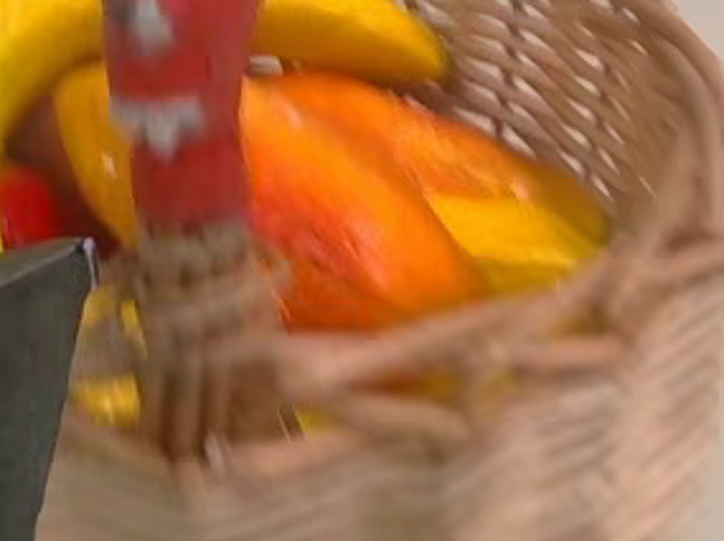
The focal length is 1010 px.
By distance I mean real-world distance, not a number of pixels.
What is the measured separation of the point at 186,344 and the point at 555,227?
0.145m

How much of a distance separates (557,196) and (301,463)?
15.0 cm

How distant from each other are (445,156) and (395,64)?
43mm

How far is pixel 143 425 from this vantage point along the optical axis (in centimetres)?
13.0

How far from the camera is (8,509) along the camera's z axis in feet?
0.267

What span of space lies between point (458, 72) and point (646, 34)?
0.219 ft

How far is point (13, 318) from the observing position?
3.27 inches

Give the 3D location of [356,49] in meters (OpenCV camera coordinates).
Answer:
(-0.001, -0.062, 0.277)

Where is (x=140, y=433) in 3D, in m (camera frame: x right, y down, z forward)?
(-0.029, 0.021, 0.132)

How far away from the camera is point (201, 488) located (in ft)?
0.420

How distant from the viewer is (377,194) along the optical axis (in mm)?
225

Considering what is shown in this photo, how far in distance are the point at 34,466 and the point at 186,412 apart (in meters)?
0.040

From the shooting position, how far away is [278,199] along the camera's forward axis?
217 millimetres

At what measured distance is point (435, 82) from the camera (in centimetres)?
29.4

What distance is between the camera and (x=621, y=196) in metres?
0.255

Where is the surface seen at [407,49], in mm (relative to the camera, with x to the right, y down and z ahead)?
(13, -63, 284)

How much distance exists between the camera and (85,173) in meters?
0.227
